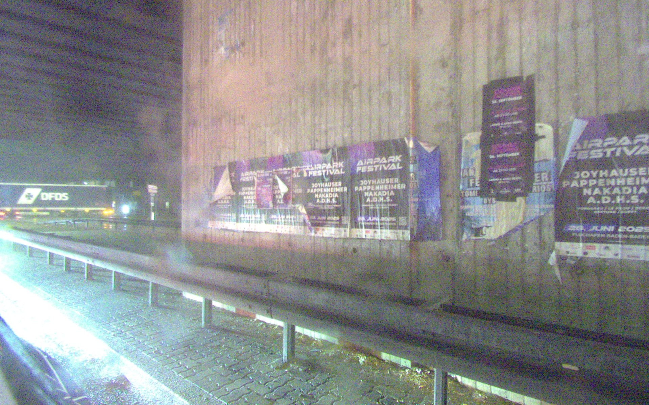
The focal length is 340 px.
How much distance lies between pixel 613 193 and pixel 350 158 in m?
1.87

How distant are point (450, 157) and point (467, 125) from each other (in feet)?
0.87

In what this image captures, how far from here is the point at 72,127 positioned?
49.1 ft

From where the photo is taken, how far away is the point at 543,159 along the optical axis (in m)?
2.20

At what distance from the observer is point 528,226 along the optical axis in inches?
88.2

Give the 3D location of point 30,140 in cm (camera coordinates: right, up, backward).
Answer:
(-1533, 312, -1789)

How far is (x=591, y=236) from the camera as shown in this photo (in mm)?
1999

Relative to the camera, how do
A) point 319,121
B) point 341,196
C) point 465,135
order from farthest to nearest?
point 319,121, point 341,196, point 465,135

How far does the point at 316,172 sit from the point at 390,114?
930 mm

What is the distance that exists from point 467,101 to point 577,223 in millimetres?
1060

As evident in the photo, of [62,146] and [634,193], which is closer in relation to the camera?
[634,193]

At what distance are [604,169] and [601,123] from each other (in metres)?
0.27

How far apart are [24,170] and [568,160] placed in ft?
180

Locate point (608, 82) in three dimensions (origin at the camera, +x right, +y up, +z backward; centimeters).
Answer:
(171, 68, -199)

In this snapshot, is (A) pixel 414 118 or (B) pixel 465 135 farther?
(A) pixel 414 118

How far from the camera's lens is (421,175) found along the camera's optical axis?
2.73 meters

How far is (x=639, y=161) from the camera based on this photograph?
1.89m

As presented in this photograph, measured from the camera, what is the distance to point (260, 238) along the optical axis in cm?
390

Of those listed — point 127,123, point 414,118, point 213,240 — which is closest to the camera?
point 414,118

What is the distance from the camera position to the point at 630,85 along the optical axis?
75.8 inches

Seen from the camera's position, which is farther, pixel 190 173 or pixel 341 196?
pixel 190 173

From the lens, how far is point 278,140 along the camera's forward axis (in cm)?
375

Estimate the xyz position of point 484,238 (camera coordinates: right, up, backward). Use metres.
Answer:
(1.17, -0.26, -2.38)
